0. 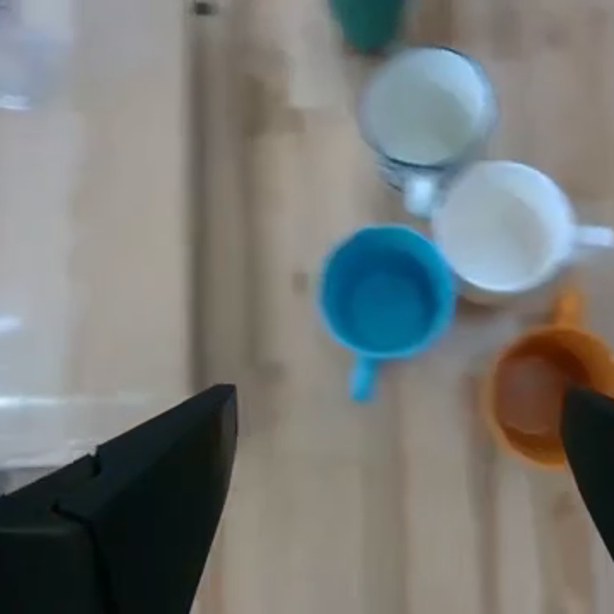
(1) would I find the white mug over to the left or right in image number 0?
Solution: right
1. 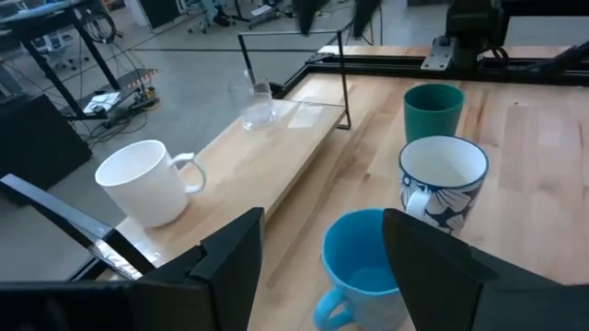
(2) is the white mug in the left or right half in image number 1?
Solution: left
